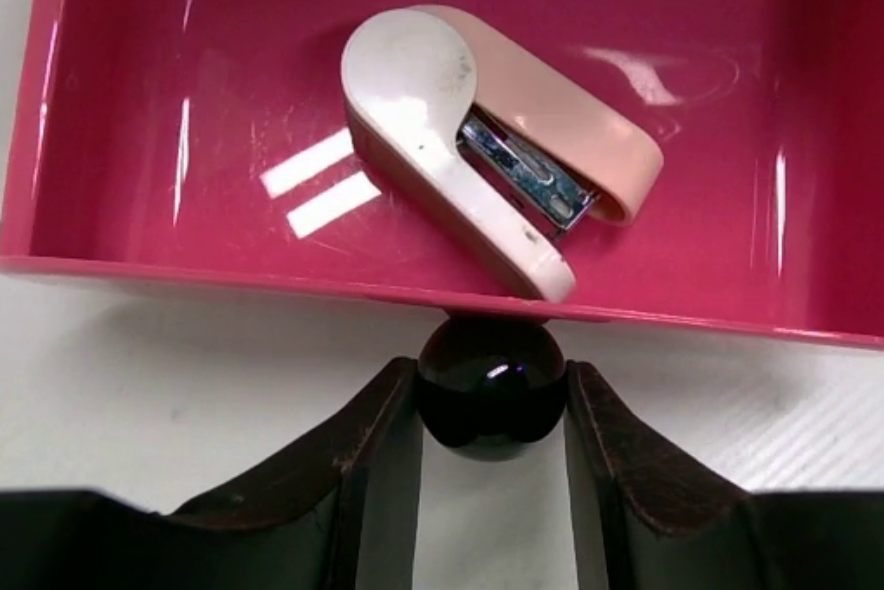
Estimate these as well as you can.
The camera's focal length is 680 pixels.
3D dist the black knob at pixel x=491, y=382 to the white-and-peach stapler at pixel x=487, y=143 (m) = 0.047
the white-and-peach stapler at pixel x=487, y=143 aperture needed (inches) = 1.5
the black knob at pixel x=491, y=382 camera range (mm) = 119
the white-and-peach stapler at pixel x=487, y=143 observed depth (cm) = 13.2
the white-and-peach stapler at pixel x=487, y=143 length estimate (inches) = 2.2
